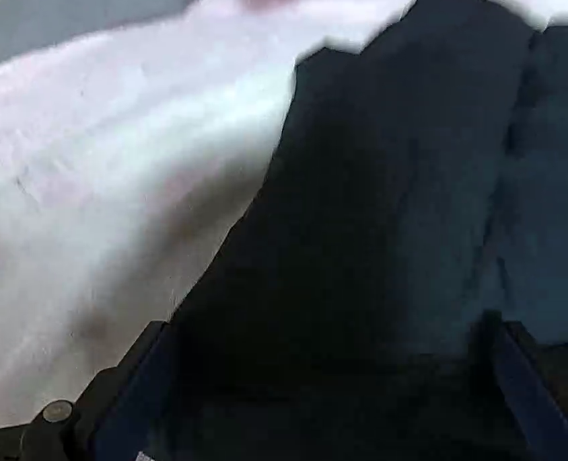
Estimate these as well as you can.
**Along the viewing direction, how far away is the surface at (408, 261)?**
11.7 cm

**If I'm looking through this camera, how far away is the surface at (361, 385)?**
11.2 cm

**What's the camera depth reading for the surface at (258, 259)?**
13.0 cm

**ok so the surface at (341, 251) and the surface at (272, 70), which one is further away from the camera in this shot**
The surface at (272, 70)

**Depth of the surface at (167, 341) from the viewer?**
11.2 cm

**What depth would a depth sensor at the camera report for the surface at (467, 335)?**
11.0 cm

